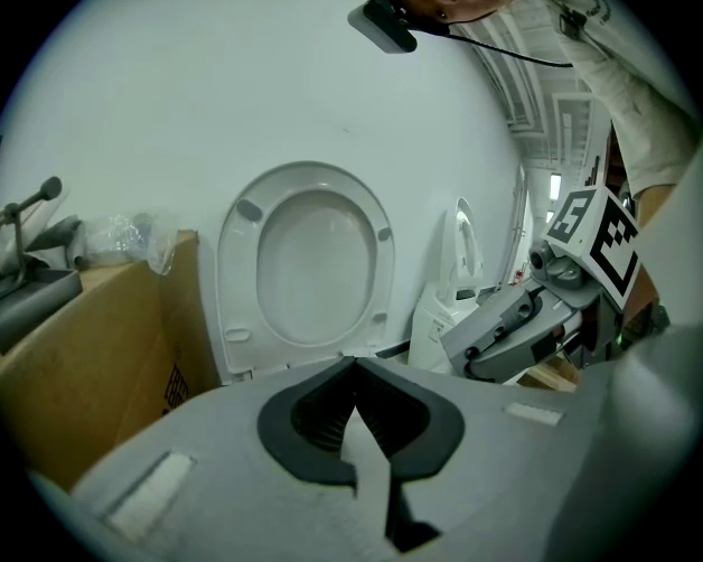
Does the spot at pixel (319, 235) sit beyond the 0.2 meters mark from the camera? (Y/N)
Answer:
Y.
Which is at a greater distance from the camera, the spot at pixel (506, 270) or the raised seat located at (316, 272)?
Answer:
The spot at pixel (506, 270).
From this vantage point, how far off is the spot at pixel (196, 306) in m?
Answer:
Around 0.369 meters.
From the raised seat located at (316, 272), how far is the spot at pixel (225, 265) in m?
Answer:
Around 0.155 meters.
So how far is the spot at pixel (265, 282) from the spot at pixel (506, 270) in m?
Answer:
Around 3.230 meters.
Pick the nearer of the spot at pixel (459, 184) and the spot at pixel (225, 265).
Answer:
The spot at pixel (225, 265).
